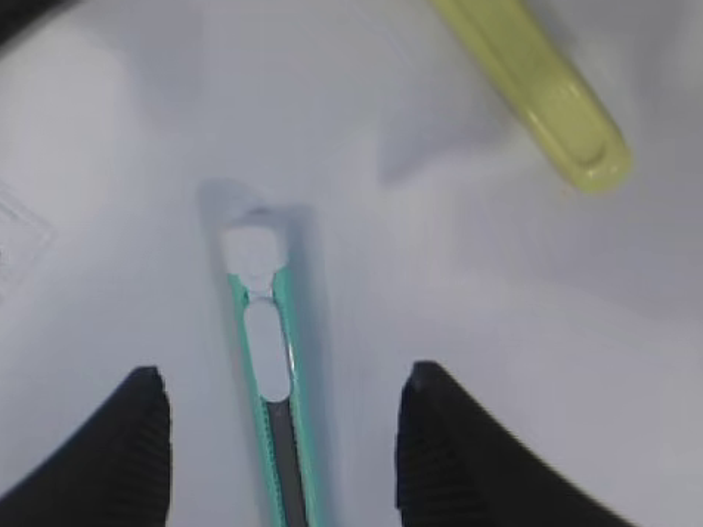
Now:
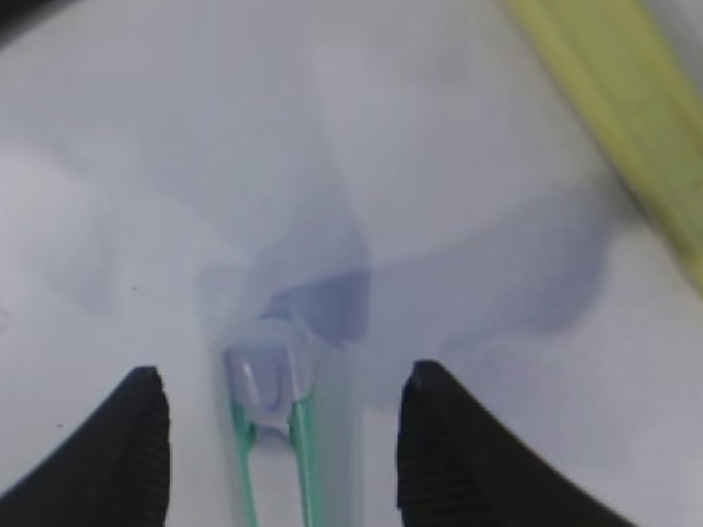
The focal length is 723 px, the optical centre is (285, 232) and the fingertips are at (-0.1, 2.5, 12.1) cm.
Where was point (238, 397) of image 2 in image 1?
[233, 270]
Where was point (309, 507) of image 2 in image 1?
[290, 353]
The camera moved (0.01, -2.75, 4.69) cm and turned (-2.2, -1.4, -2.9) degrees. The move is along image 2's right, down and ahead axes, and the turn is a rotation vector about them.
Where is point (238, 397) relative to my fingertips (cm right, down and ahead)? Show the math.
Same point in image 1: (233, 270)
Lens distortion: small
Corrected for the turn = (233, 270) rotated by (2.2, 1.4, 2.9) degrees = (250, 240)
Parallax in y = 240 - 397 = -157 px
Pixels from centre = 240 - 232 = 8 px
Depth = (focal length · move down - pixels from centre · move ahead) / parallax = (723 · (-2.75) - 8 · 4.69) / (-157) = (-1988.25 - 37.52) / (-157) = -2025.77 / (-157) = 12.9 cm
Right of the camera = (x - centre x) · depth / focal length = (238 - 285) · 12.9 / 723 = -0.8 cm
Down from the camera = (y - centre y) · depth / focal length = (397 - 232) · 12.9 / 723 = 2.9 cm
From the fingertips = (right, down, depth) - fingertips = (-0.8, 2.9, 12.9) - (-0.1, 2.5, 12.1) = (-0.7, 0.4, 0.8) cm
Would closing now pinch that exact spot? maybe
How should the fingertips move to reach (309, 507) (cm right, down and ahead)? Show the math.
Same point in image 1: (290, 353)
Lens distortion: small
Corrected for the turn = (290, 353) rotated by (2.2, 1.4, 2.9) degrees = (302, 325)
Parallax in y = 325 - 507 = -182 px
Pixels from centre = 325 - 232 = 93 px
Depth = (focal length · move down - pixels from centre · move ahead) / parallax = (723 · (-2.75) - 93 · 4.69) / (-182) = (-1988.25 - 436.17) / (-182) = -2424.42 / (-182) = 13.3 cm
Right of the camera = (x - centre x) · depth / focal length = (309 - 285) · 13.3 / 723 = 0.4 cm
Down from the camera = (y - centre y) · depth / focal length = (507 - 232) · 13.3 / 723 = 5.1 cm
From the fingertips = (right, down, depth) - fingertips = (0.4, 5.1, 13.3) - (-0.1, 2.5, 12.1) = (0.5, 2.6, 1.2) cm
Would closing now pinch that exact spot? no
